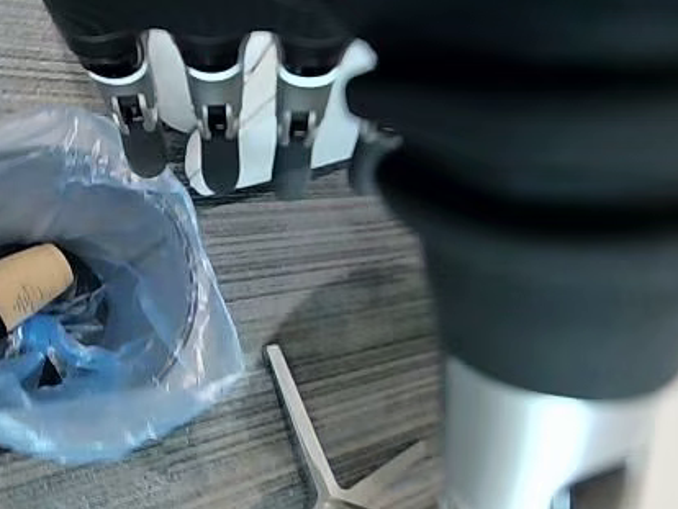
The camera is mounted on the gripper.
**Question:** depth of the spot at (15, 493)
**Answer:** Maybe 0.546 m.

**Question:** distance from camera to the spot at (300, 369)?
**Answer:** The camera is 0.737 m from the spot at (300, 369).

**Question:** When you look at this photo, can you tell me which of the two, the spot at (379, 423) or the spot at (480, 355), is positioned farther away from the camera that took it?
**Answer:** I think the spot at (379, 423).

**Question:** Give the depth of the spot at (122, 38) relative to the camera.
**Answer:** Approximately 0.099 m.

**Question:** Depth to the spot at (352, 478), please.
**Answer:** That's 0.755 m.

